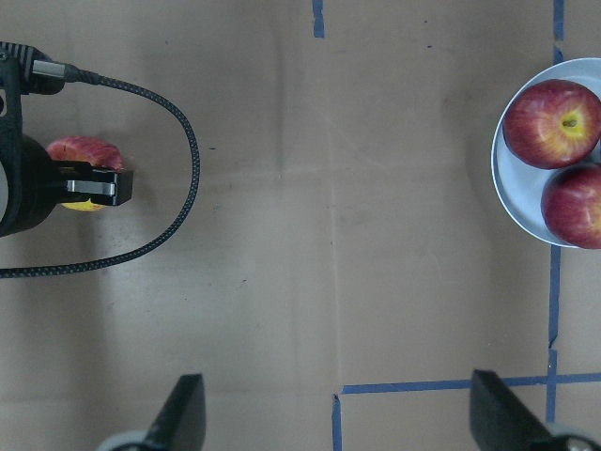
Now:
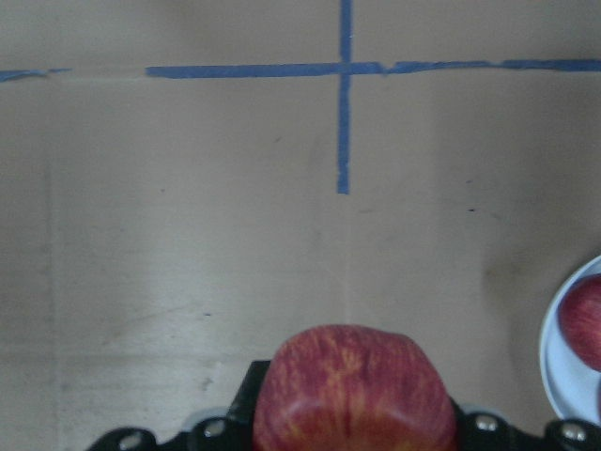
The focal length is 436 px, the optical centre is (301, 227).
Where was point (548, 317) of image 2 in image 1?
[496, 132]
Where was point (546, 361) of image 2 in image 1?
[495, 170]
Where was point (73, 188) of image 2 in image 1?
[91, 45]
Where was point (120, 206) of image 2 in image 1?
[132, 59]
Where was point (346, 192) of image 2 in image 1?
[322, 35]
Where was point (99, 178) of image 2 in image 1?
[112, 36]
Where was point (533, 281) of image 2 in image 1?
[484, 106]
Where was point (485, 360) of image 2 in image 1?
[446, 176]
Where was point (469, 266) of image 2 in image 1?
[429, 95]
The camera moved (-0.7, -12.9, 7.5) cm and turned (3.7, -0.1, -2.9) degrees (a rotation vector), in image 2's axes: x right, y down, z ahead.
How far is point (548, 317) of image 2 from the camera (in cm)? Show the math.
Same point in image 1: (496, 132)
Lens distortion: small
Without the rotation = (496, 132) rotated by (-3.7, 0.1, 2.9) degrees = (499, 171)
Shift in y = 171 - 317 = -146 px
Pixels from centre = 171 - 227 = -56 px
Depth = (focal length · move down - pixels from centre · move ahead) / shift = (436 · (-12.9) - (-56) · 7.5) / (-146) = (-5624.4 - (-420)) / (-146) = -5204.4 / (-146) = 35.6 cm
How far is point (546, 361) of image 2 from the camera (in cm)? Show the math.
Same point in image 1: (495, 170)
Lens distortion: small
Without the rotation = (495, 170) rotated by (-3.7, 0.1, 2.9) degrees = (497, 208)
Shift in y = 208 - 361 = -153 px
Pixels from centre = 208 - 227 = -19 px
Depth = (focal length · move down - pixels from centre · move ahead) / shift = (436 · (-12.9) - (-19) · 7.5) / (-153) = (-5624.4 - (-142.5)) / (-153) = -5481.9 / (-153) = 35.8 cm
